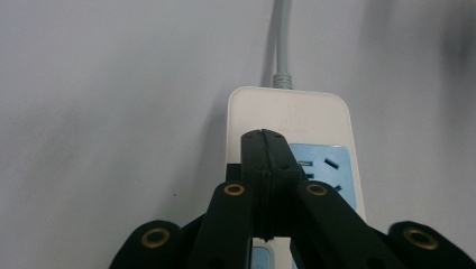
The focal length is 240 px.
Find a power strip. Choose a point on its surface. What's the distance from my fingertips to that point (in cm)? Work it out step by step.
Where the fingertips would meet: pixel (258, 150), depth ≈ 11.4 cm
Power strip: pixel (307, 114), depth ≈ 13.6 cm
Forward = object depth − fingertip depth = 13.6 − 11.4 = 2.2 cm
Right of the fingertips ≈ 2.9 cm
Down from the fingertips ≈ -1.8 cm
Distance = √(forward² + right² + down²) = √(2.2² + 2.9² + (-1.8)²) = 4.1 cm
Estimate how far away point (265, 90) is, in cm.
13.8
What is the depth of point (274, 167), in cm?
7.4
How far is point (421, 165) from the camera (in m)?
0.165
